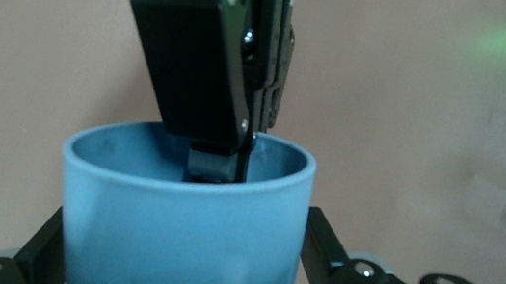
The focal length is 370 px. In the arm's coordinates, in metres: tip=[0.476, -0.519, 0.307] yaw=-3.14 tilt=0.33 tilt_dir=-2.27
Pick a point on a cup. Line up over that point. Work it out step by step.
Cup: at (158, 243)
Spot straight below the gripper: (190, 228)
Offset right in the picture ≈ -0.018 m
Offset up in the picture ≈ 0.010 m (as if seen from straight overhead; perspective puts the point's pixel below the landing spot)
Picture right, in the arm's axes = (cos(yaw), sin(yaw)) = (cos(-3.14), sin(-3.14)) = (-1.000, -0.002)
Picture up, in the arm's axes = (-sin(yaw), cos(yaw)) = (0.002, -1.000)
Move = offset right × picture right + offset up × picture up = -0.018 × (-1.000, -0.002) + 0.010 × (0.002, -1.000) = (0.018, -0.010) m
Goal = tip + move = (0.476, -0.519) + (0.018, -0.010) = (0.494, -0.529) m
Distance to move = √(0.018² + (-0.010)²) = 0.021 m
Lined up already (within 0.02 m)? 0.021 ≥ 0.02, so no
